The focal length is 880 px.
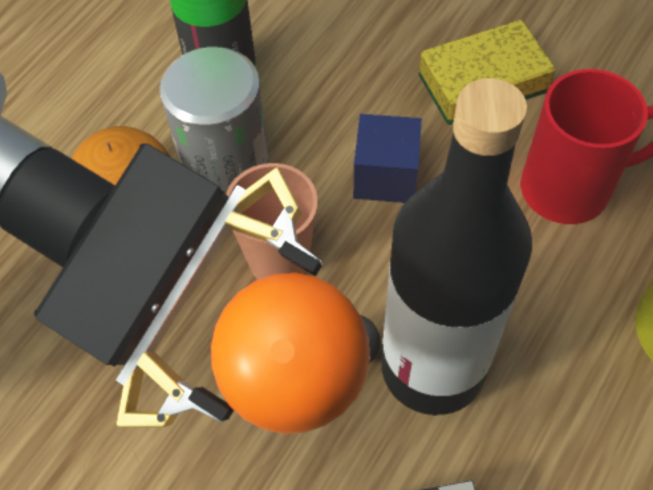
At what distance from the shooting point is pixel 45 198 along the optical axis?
456 millimetres

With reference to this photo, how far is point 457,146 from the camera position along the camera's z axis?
40.5cm

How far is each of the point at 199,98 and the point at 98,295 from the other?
23.3 centimetres

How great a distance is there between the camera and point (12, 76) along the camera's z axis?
0.796 meters

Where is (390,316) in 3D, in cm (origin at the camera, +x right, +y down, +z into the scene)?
(4.0, 4.4, 54.9)

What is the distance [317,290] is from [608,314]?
1.028 ft

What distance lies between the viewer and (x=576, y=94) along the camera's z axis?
673 millimetres

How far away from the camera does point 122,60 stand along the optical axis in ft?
2.634

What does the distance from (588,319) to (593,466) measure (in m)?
0.111

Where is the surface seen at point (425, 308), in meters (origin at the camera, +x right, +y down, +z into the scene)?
(0.055, 0.035, 0.492)

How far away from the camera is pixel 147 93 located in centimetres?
78.3

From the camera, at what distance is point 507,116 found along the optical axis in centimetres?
38.5

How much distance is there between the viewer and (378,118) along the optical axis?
2.299ft

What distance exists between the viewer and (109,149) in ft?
2.142

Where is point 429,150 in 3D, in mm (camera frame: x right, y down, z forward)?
(86, -79, 745)
